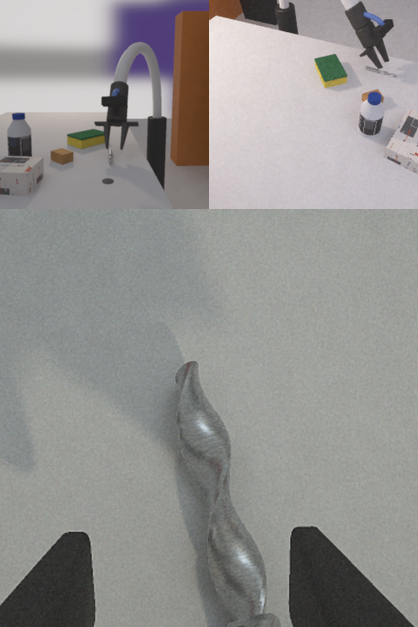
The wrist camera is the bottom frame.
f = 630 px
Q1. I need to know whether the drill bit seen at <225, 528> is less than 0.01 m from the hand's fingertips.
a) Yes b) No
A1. b

